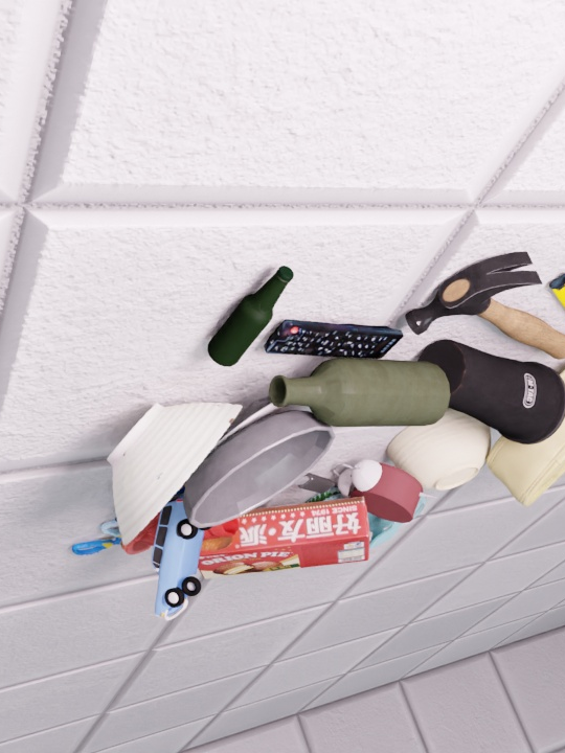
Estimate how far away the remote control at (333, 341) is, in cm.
96.9
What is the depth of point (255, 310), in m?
0.844
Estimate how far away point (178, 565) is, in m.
1.097
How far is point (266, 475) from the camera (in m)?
1.083
